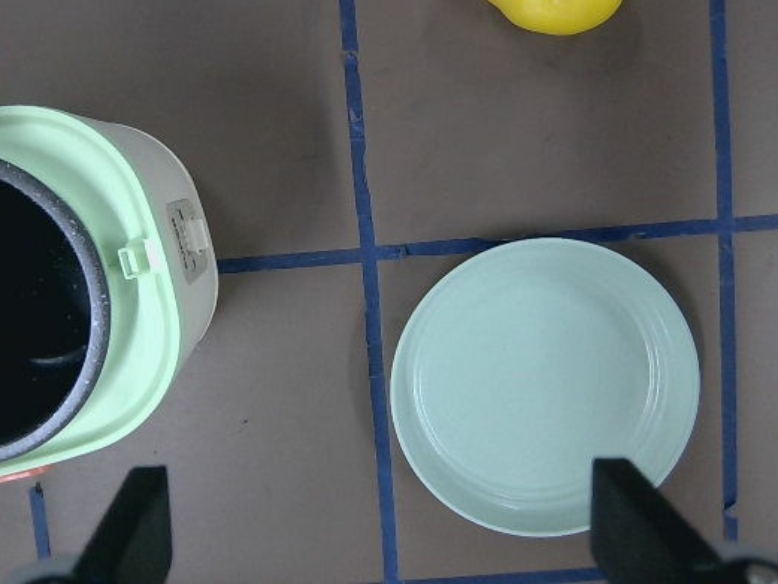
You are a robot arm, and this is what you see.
What forward advance puts the fingertips level with the green plate at (545,360)?
I'd say 301 mm.
How far should the hand move laterally to line up with the green plate at (545,360)?
136 mm to the right.
